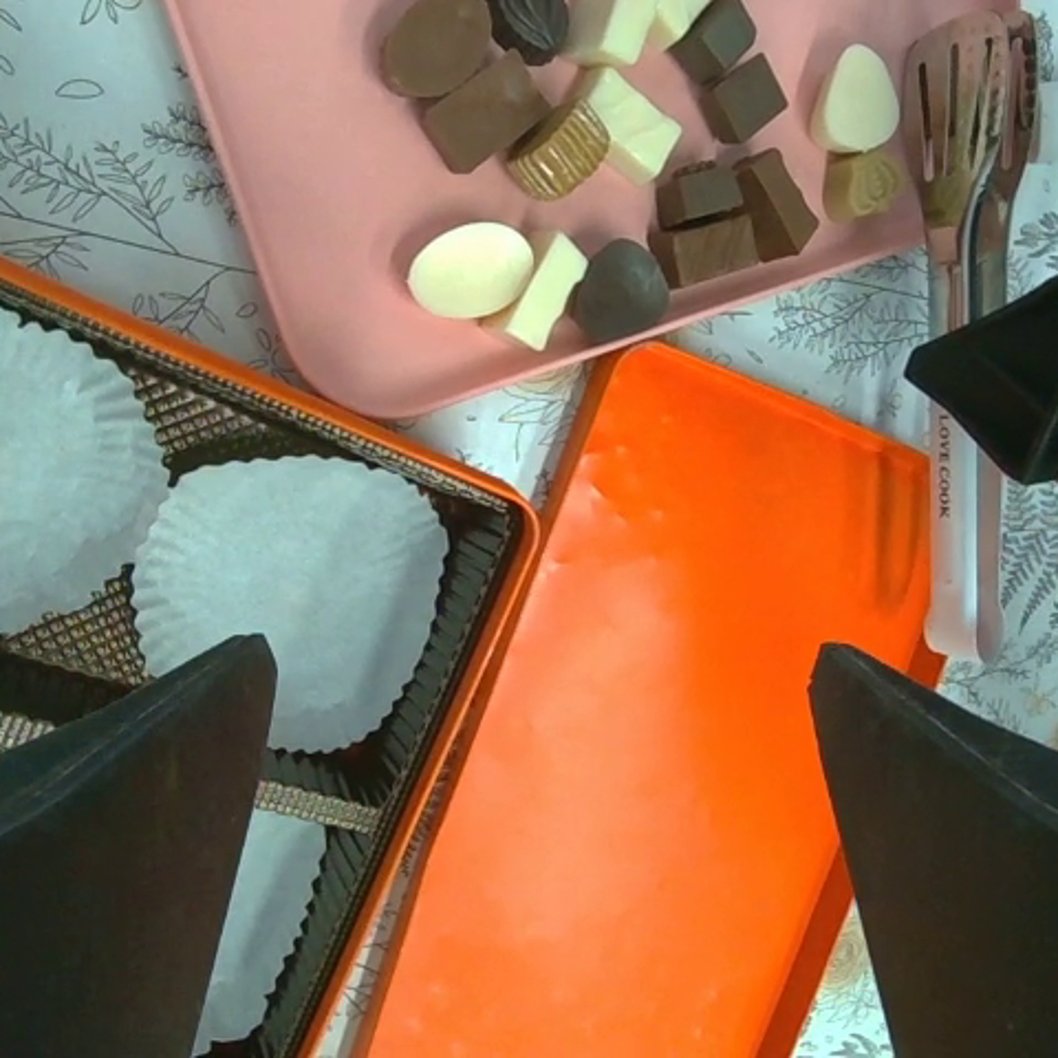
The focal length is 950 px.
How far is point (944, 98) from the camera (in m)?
0.35
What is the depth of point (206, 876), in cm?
11.9
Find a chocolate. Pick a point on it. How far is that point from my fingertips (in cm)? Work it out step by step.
Where the fingertips would meet: at (546, 659), depth ≈ 14.9 cm
Chocolate: at (488, 115), depth ≈ 28.2 cm
Forward = object depth - fingertip depth = 28.2 - 14.9 = 13.3 cm
Right of the fingertips ≈ -1.9 cm
Down from the fingertips ≈ -14.5 cm
Straight-line distance = √(forward² + right² + down²) = √(13.3² + (-1.9)² + (-14.5)²) = 19.8 cm
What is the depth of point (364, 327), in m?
0.29
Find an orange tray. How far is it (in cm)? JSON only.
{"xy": [629, 898], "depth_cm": 38.8}
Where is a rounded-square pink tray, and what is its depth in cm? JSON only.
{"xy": [344, 188], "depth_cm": 28.3}
